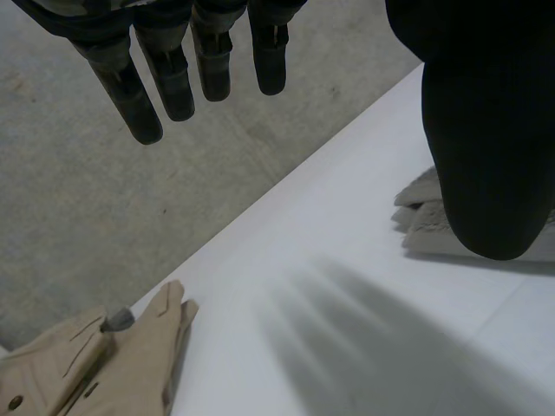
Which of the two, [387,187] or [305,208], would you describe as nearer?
[387,187]

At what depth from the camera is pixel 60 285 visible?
60.9cm

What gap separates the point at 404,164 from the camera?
38.6cm

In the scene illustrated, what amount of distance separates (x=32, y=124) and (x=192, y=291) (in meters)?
0.390

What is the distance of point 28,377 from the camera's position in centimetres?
42.1

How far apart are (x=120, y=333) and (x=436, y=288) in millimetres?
387

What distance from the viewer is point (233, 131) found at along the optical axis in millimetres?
663

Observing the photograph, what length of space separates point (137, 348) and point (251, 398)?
0.159 meters

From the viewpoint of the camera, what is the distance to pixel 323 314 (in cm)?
26.6

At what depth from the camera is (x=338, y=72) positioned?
0.710 meters

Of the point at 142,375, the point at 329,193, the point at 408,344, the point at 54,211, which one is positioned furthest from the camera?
the point at 54,211

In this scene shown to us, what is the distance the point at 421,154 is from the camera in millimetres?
381

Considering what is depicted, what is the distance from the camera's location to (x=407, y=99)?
1.956 ft

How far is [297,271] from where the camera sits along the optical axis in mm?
344

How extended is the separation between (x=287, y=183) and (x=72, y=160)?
38.1 centimetres

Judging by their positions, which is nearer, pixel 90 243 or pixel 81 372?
pixel 81 372

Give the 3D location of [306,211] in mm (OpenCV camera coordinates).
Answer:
(38, 0, 462)

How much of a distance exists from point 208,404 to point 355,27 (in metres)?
0.729

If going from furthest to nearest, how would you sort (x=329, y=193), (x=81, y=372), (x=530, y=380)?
(x=329, y=193), (x=81, y=372), (x=530, y=380)

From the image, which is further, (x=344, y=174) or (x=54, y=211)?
(x=54, y=211)

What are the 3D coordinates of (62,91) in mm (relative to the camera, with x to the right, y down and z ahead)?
(-361, -201, 566)

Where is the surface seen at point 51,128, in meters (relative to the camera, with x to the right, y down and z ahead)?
(-0.382, -0.139, 0.569)

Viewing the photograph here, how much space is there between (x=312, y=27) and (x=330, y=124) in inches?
7.67
